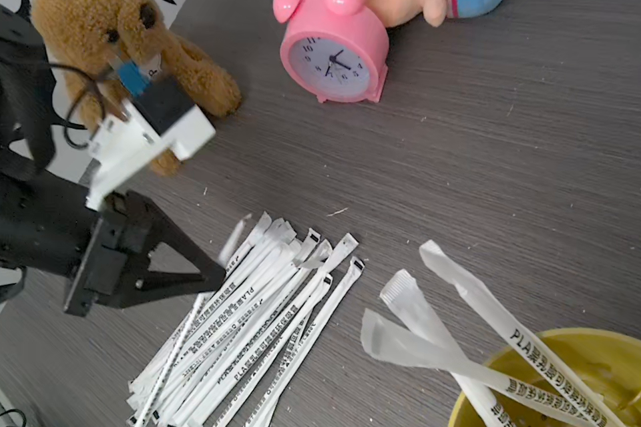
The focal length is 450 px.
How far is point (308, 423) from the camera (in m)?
0.40
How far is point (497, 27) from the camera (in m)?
0.45
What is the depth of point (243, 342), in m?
0.45
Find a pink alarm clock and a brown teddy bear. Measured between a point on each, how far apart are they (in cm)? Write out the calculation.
Pink alarm clock: pixel (336, 35), depth: about 40.5 cm
Brown teddy bear: pixel (95, 15), depth: about 42.5 cm
Offset in the image plane: about 22.9 cm
Depth offset = 42.5 - 40.5 = 2.0 cm
Straight-line distance = sqrt(offset in the image plane^2 + depth offset^2) = sqrt(22.9^2 + 2.0^2) = 23.0 cm
